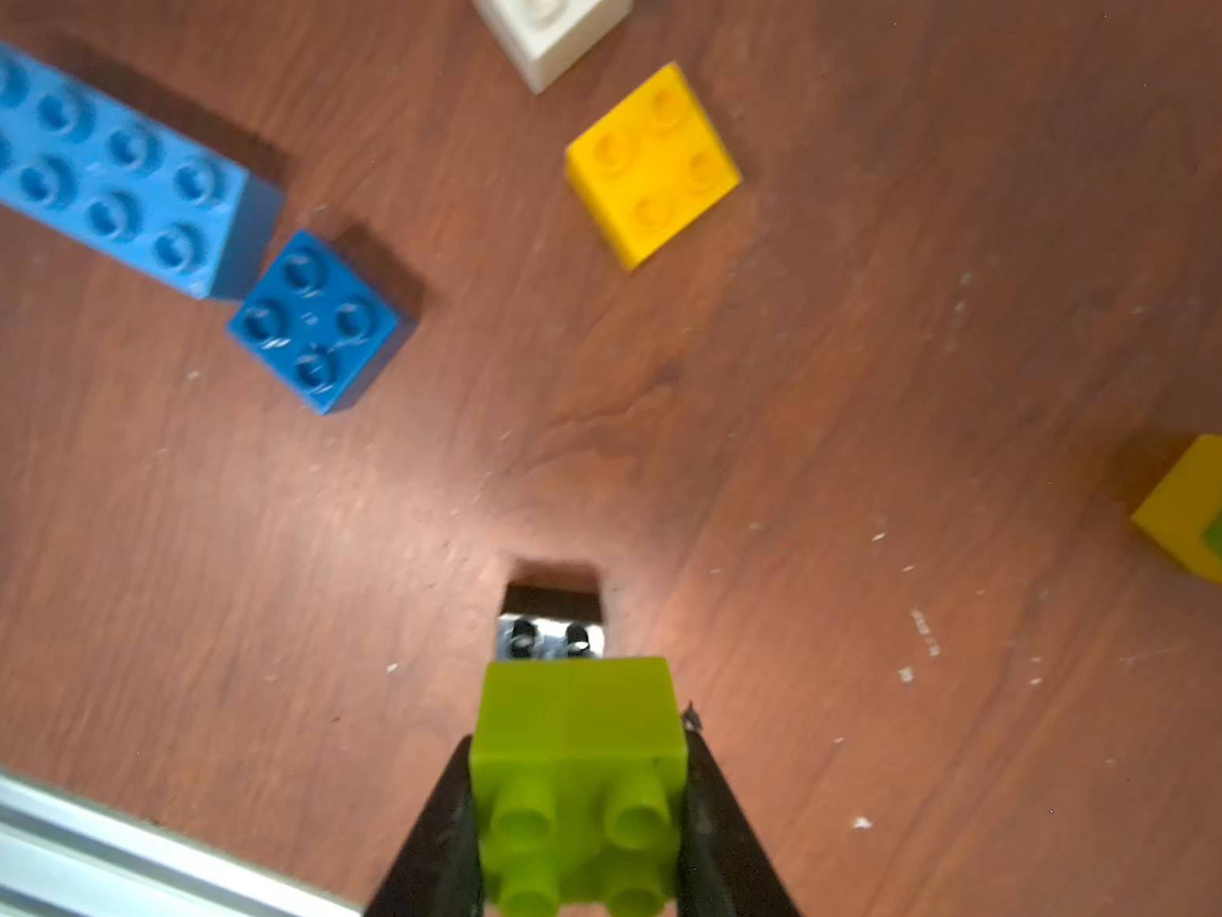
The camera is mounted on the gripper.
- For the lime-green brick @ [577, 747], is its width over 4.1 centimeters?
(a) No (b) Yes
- (a) No
